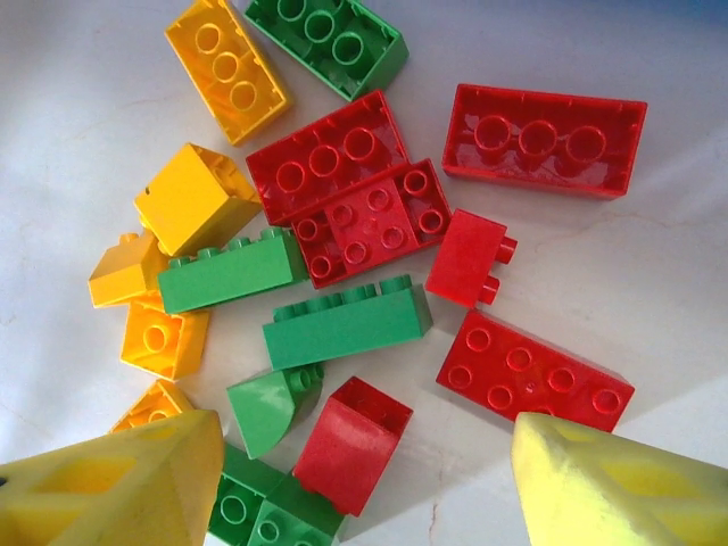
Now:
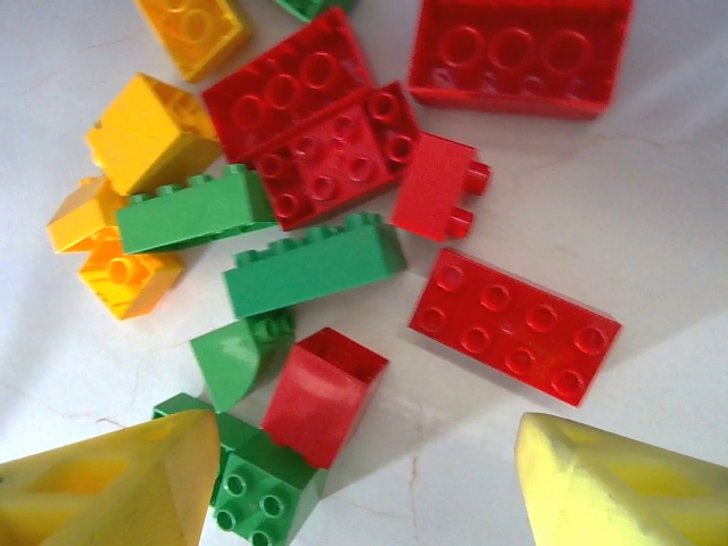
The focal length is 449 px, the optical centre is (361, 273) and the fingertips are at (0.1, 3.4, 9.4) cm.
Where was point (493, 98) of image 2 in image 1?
[518, 179]
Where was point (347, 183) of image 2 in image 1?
[379, 249]
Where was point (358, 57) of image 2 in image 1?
[396, 135]
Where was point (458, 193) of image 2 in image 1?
[490, 264]
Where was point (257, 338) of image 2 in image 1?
[292, 388]
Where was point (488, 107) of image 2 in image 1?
[512, 185]
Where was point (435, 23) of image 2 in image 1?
[468, 111]
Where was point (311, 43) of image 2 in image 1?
[353, 120]
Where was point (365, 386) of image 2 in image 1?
[395, 436]
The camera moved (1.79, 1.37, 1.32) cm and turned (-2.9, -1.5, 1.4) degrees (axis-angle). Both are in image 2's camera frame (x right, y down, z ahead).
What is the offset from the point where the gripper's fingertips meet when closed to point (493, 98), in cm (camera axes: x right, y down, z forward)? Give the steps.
Same point in image 1: (518, 179)
Lens distortion: small
Without the rotation = (518, 179) rotated by (2.9, 1.5, -1.4) degrees = (531, 150)
Disparity in y = 150 - 98 = 52 px
Pixels from centre = 150 - 273 = -123 px
Depth = (focal length × move down - pixels from centre × move ahead) / disparity = (449 × 1.37 - (-123) × 1.32) / 52 = (615.13 - (-162.36)) / 52 = 777.49 / 52 = 15.0 cm
Right of the camera = (x - centre x) × depth / focal length = (493 - 361) × 15.0 / 449 = 4.4 cm
Down from the camera = (y - centre y) × depth / focal length = (98 - 273) × 15.0 / 449 = -5.8 cm
From the fingertips = (right, down, depth) - fingertips = (4.4, -5.8, 15.0) - (0.1, 3.4, 9.4) = (4.3, -9.2, 5.6) cm
If I closed now, would that point be between the fingertips? no
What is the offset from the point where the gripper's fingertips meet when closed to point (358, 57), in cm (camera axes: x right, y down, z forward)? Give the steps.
Same point in image 1: (396, 135)
Lens distortion: small
Without the rotation = (396, 135) rotated by (2.9, 1.5, -1.4) degrees = (405, 108)
Disparity in y = 108 - 57 = 51 px
Pixels from centre = 108 - 273 = -165 px
Depth = (focal length × move down - pixels from centre × move ahead) / disparity = (449 × 1.37 - (-165) × 1.32) / 51 = (615.13 - (-217.8)) / 51 = 832.93 / 51 = 16.3 cm
Right of the camera = (x - centre x) × depth / focal length = (358 - 361) × 16.3 / 449 = -0.1 cm
Down from the camera = (y - centre y) × depth / focal length = (57 - 273) × 16.3 / 449 = -7.8 cm
From the fingertips = (right, down, depth) - fingertips = (-0.1, -7.8, 16.3) - (0.1, 3.4, 9.4) = (-0.2, -11.2, 6.9) cm
If I closed now, would that point be between the fingertips? no
